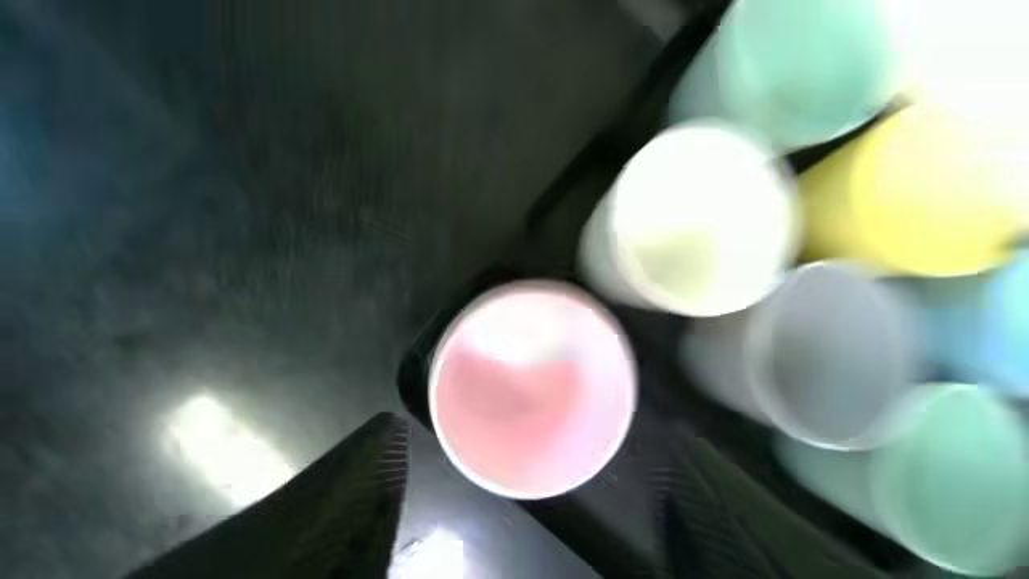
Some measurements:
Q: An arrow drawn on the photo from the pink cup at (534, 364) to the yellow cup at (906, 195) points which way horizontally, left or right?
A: Right
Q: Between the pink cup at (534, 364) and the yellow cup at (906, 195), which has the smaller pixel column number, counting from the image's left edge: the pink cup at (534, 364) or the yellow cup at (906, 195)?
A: The pink cup
